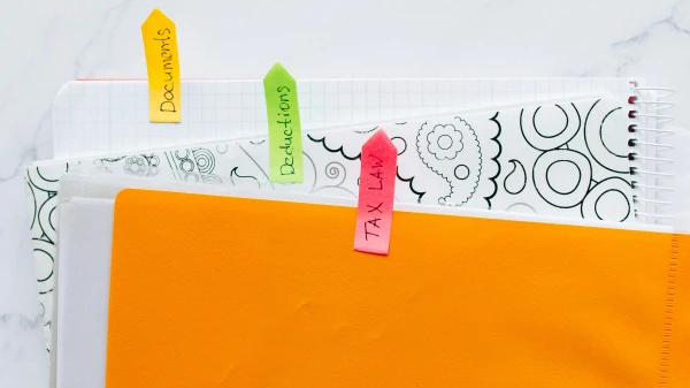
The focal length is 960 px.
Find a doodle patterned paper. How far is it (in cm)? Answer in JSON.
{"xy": [427, 167], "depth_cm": 34.3}
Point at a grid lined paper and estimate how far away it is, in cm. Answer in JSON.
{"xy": [246, 105], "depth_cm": 35.0}
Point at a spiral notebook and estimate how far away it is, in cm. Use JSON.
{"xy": [372, 101], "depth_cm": 35.3}
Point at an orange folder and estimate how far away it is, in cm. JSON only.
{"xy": [418, 319], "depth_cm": 31.4}
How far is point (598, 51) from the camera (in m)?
0.366
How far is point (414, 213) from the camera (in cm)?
31.8
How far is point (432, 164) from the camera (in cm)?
34.3
